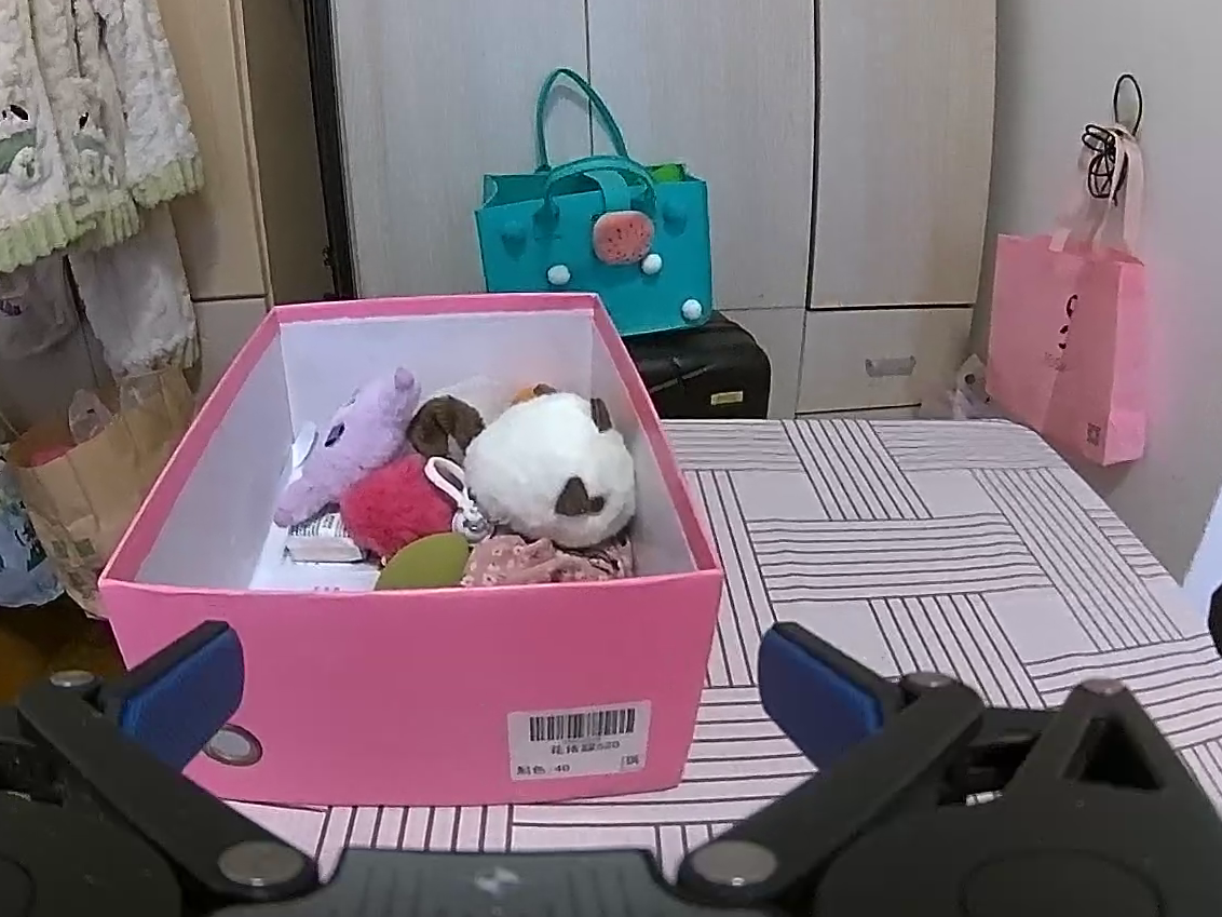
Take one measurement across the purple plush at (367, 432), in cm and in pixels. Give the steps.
Physical size: about 9.7 cm
Edges: (276, 500), (419, 395)
Size in pixels = sqrt((419 - 276)^2 + (500 - 395)^2) = 177 px
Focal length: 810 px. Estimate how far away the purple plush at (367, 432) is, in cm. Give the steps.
Distance = focal length * physical size / size in pixels = 810 * 9.7 / 177 = 44.4 cm
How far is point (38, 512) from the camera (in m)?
1.037
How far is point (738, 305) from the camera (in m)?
1.223
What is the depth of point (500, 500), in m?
0.380
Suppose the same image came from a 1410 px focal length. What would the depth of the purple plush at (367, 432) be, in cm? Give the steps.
Distance = focal length * physical size / size in pixels = 1410 * 9.7 / 177 = 77.3 cm
